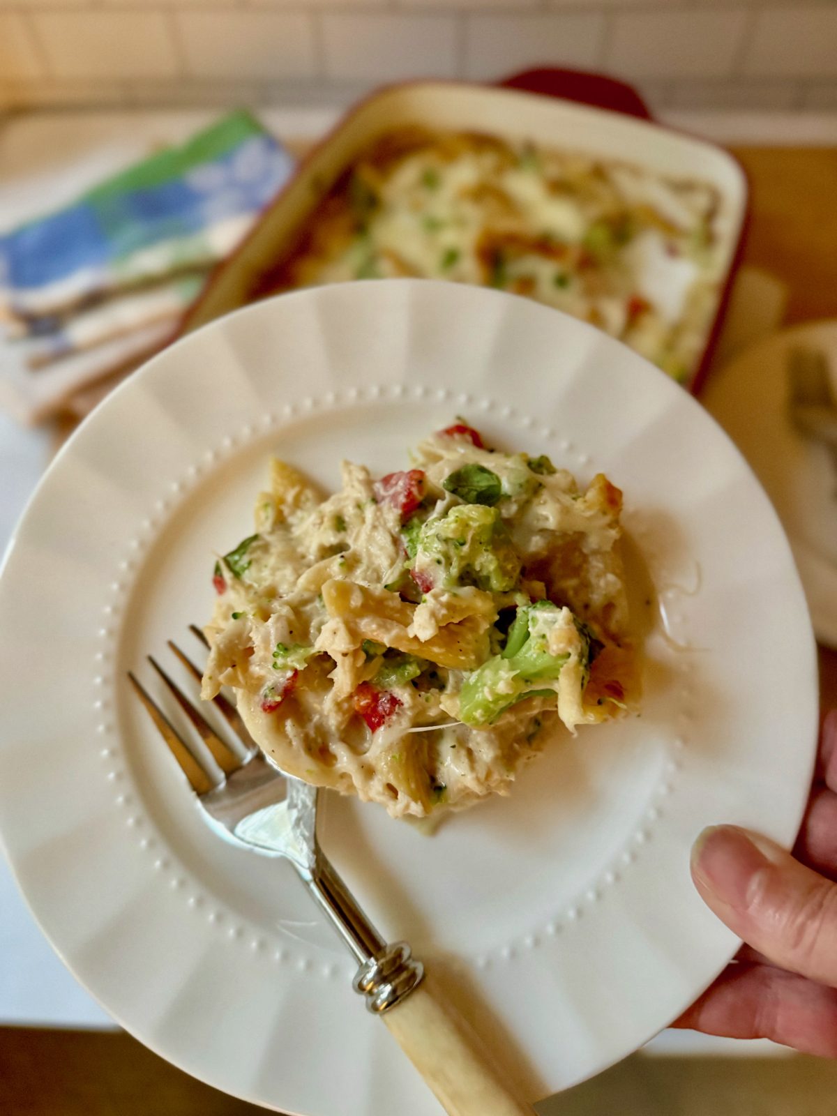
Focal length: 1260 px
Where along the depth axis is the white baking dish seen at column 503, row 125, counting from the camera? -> I'd say 564 millimeters.
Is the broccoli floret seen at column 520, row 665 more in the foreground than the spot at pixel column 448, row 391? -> Yes
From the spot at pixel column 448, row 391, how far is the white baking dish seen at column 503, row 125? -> Around 196 millimeters.
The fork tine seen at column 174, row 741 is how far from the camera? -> I'd say 402 millimeters.
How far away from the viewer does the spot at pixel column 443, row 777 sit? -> 387 millimeters.
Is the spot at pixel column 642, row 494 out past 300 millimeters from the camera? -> Yes
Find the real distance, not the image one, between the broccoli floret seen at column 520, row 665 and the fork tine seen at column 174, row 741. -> 117 millimeters
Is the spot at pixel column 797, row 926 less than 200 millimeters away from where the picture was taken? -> No
